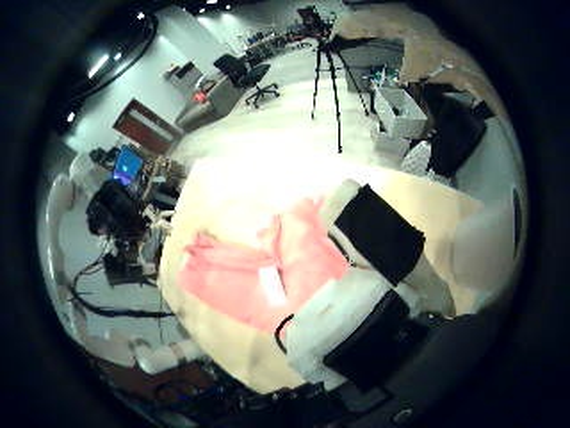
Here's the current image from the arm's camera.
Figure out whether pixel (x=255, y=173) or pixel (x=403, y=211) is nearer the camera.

pixel (x=403, y=211)

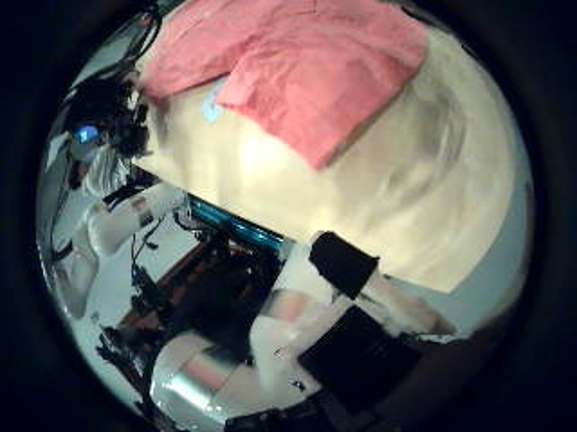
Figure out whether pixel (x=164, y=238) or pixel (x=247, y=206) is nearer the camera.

pixel (x=247, y=206)

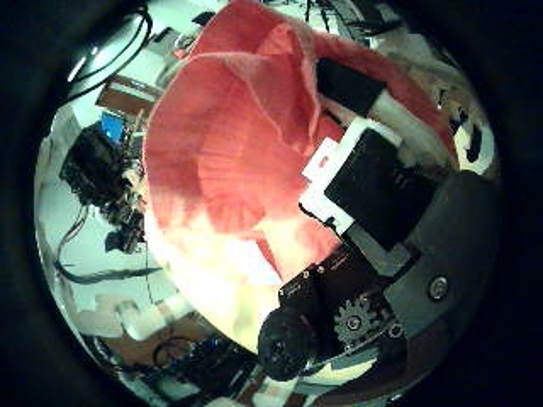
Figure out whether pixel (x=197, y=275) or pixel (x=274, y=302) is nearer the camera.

pixel (x=274, y=302)

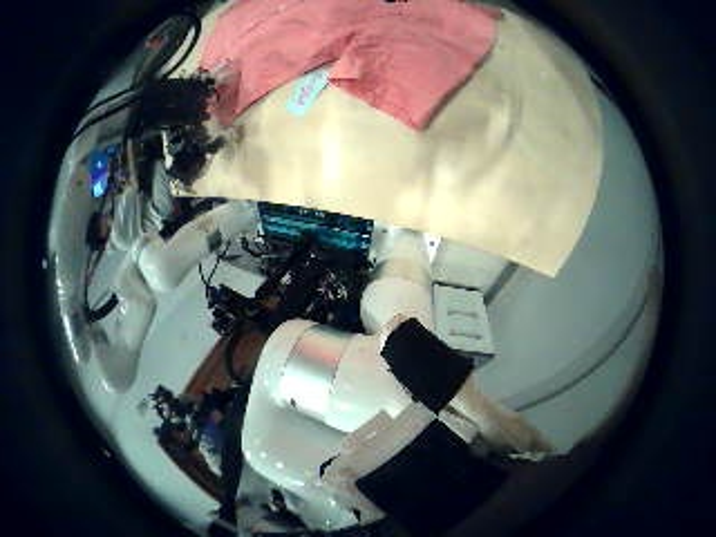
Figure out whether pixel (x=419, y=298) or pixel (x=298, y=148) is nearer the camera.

pixel (x=419, y=298)

